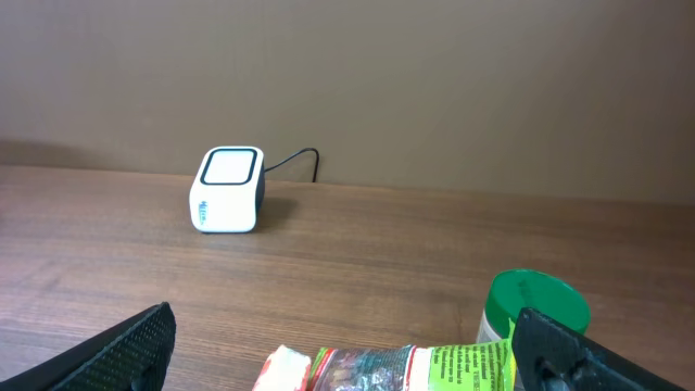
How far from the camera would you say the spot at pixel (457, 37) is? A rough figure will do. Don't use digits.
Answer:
Fifty-two centimetres.
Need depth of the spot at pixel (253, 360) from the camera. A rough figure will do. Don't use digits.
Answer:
Thirty centimetres.
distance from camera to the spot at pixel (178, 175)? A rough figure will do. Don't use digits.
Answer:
Sixty-eight centimetres.
